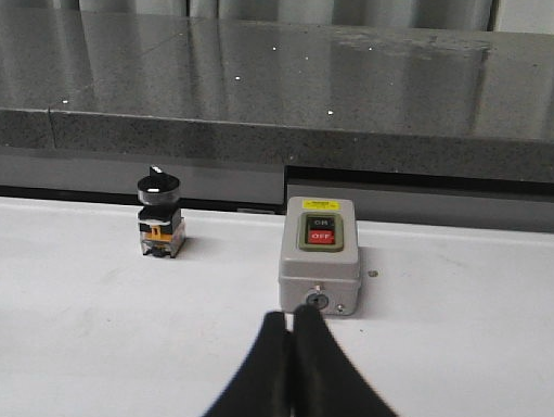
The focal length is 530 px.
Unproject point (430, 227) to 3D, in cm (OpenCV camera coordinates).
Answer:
(15.0, 1.9, 52.0)

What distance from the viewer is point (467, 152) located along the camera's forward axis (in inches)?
18.71

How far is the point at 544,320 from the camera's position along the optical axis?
0.400m

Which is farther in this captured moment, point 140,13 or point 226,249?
point 140,13

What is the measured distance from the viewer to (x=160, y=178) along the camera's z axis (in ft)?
1.461

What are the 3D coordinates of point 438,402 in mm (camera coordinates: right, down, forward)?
(99, 119, 329)

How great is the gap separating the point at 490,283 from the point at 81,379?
318mm

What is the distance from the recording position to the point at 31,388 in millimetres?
333

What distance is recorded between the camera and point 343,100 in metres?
0.570

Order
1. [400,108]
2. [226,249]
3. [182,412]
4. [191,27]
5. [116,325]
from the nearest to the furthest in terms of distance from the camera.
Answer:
[182,412] → [116,325] → [226,249] → [400,108] → [191,27]

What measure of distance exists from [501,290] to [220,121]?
0.929 feet

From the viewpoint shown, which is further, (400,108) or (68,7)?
(68,7)

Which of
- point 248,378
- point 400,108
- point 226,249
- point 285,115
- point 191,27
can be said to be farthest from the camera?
point 191,27

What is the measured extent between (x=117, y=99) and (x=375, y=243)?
293 millimetres

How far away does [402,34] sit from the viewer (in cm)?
94.8

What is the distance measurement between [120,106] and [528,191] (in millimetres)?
398

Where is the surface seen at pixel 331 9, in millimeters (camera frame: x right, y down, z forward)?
(106, -390, 1045)

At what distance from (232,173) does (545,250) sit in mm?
302

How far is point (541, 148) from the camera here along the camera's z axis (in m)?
0.465

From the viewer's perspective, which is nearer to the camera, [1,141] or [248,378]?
[248,378]

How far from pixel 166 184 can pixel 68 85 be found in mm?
220

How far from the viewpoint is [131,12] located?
104.7 centimetres

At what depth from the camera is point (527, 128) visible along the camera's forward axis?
0.495 metres
